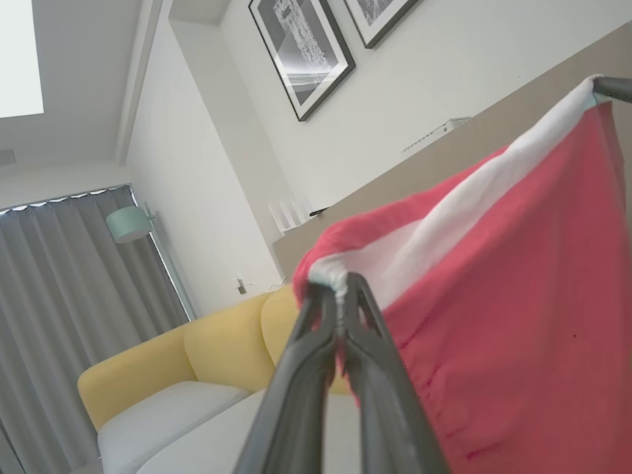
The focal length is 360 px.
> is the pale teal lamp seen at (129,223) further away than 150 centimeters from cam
Yep.
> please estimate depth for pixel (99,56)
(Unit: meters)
It's roughly 2.216 meters from the lens.
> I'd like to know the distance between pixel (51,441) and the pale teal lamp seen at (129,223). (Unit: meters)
Approximately 1.704 meters.
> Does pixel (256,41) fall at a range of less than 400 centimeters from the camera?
Yep.
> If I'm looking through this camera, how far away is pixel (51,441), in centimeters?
About 258.4 centimeters.
